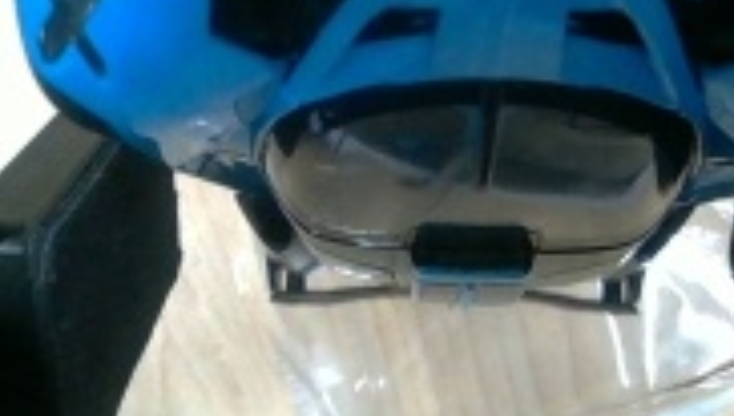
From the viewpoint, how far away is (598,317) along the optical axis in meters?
0.275

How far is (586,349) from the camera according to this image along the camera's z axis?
276 millimetres

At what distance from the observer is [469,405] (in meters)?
0.274

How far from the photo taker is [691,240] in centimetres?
27.5

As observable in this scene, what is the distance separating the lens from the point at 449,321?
26.9cm

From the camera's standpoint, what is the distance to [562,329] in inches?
10.78

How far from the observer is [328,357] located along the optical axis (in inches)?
10.47

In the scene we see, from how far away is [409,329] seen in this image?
26.8 centimetres

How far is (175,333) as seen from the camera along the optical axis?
25.9 centimetres
